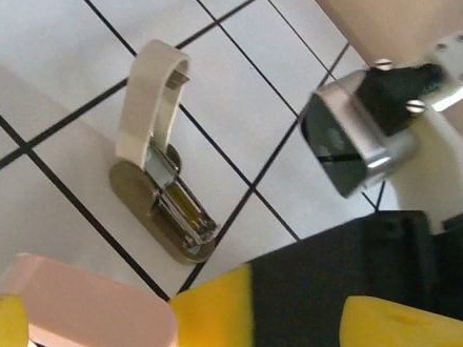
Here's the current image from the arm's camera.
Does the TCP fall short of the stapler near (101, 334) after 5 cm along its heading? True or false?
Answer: False
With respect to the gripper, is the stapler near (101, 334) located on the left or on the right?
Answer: Left, as far as I can tell.
